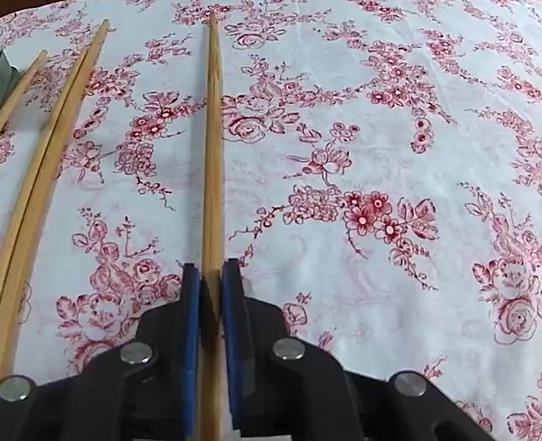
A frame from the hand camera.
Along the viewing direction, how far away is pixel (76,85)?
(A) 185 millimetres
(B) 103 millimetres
A
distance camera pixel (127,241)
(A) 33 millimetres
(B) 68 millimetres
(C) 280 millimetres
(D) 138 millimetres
D
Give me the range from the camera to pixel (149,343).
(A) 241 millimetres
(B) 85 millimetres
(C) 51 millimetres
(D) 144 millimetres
B
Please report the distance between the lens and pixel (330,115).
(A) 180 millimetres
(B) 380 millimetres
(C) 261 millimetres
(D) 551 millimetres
A
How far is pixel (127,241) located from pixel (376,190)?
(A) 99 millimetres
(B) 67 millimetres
A
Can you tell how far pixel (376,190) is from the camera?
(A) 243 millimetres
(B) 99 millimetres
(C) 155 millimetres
C
